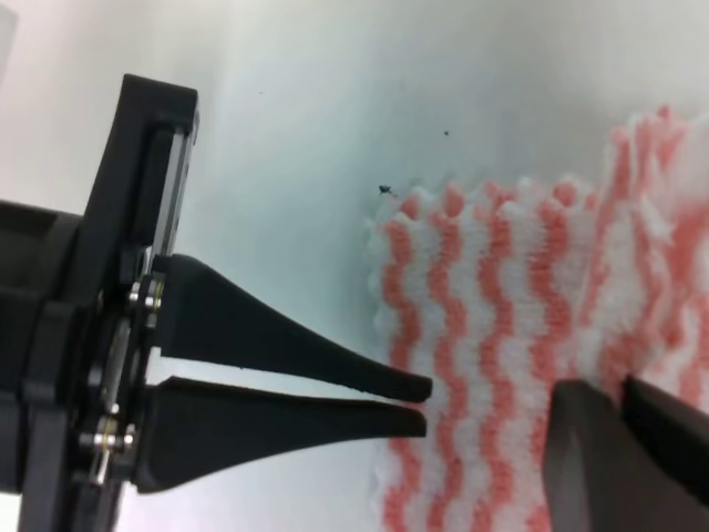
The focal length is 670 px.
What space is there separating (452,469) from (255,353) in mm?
71

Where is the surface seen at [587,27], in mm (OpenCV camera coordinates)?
(63, -67, 175)

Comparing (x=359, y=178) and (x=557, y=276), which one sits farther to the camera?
(x=359, y=178)

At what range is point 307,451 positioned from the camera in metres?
0.207

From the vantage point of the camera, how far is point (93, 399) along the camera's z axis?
130mm

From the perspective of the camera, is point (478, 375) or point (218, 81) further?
point (218, 81)

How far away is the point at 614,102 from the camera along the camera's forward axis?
0.173 m

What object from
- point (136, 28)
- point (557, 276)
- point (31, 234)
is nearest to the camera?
point (31, 234)

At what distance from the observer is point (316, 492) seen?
0.677 feet

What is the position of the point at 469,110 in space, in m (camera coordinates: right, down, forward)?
(0.035, -0.049, 0.188)

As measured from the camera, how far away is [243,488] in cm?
21.7

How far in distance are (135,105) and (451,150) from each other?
86 millimetres

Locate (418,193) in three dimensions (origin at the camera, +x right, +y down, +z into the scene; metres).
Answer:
(0.022, -0.027, 0.192)

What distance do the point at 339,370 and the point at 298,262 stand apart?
6.2 centimetres

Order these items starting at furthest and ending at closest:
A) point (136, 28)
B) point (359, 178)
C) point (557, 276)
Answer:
1. point (136, 28)
2. point (359, 178)
3. point (557, 276)

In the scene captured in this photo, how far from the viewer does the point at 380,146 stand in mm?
199

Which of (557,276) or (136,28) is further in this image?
(136,28)

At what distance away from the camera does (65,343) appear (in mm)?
117

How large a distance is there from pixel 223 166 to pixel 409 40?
0.233 feet

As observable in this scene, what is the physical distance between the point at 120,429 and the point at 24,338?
2.8cm

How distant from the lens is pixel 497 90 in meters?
0.185

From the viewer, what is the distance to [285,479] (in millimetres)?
211

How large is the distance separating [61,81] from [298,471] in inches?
6.47
